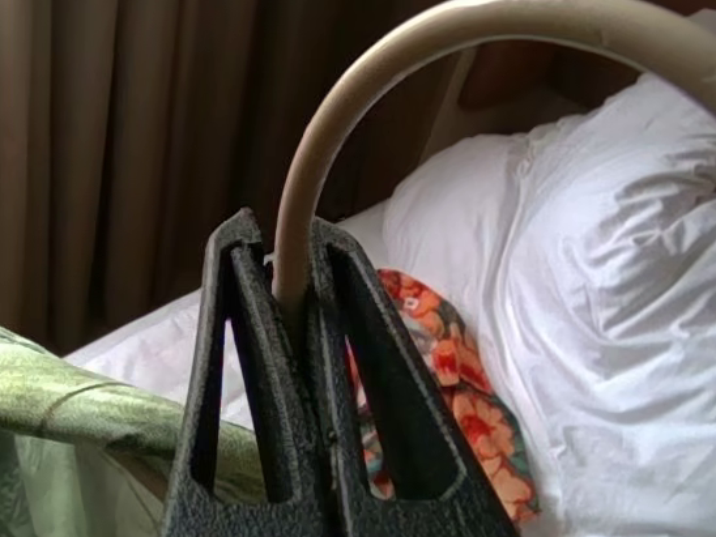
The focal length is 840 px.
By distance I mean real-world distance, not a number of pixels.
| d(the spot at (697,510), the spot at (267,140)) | 5 ft |
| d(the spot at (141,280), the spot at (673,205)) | 4 ft |
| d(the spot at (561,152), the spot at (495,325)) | 1 ft |
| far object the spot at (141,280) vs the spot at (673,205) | the spot at (141,280) |
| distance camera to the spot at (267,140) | 7 ft |
